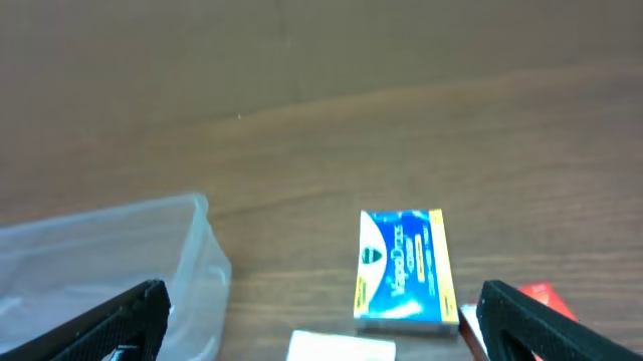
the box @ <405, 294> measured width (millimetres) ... 78
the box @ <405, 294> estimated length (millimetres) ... 111
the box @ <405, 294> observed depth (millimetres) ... 266
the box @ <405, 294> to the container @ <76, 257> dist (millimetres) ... 368
